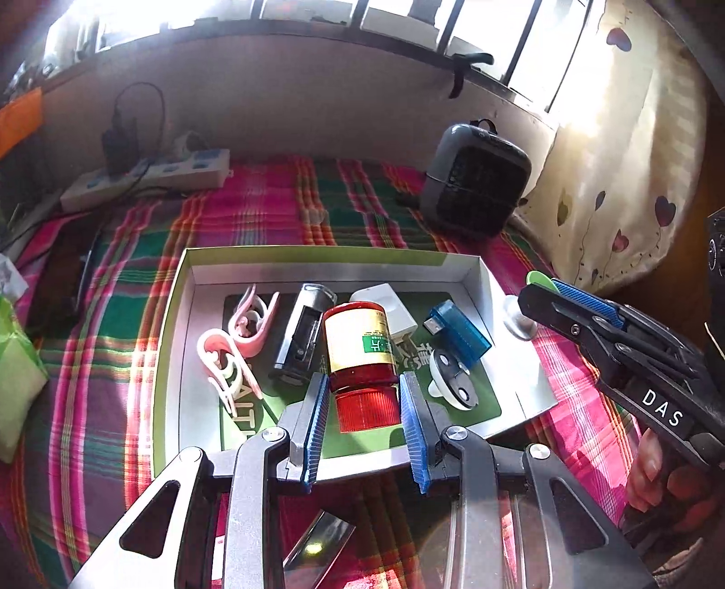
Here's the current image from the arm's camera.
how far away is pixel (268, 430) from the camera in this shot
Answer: I'd say 81 millimetres.
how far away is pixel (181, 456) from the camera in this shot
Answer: I'd say 63 millimetres.
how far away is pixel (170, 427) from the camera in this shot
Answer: I'd say 107 millimetres.
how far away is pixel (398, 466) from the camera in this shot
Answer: I'd say 112 millimetres.
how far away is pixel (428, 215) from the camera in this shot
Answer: I'd say 306 millimetres.
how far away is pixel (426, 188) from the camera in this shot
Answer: I'd say 293 millimetres.
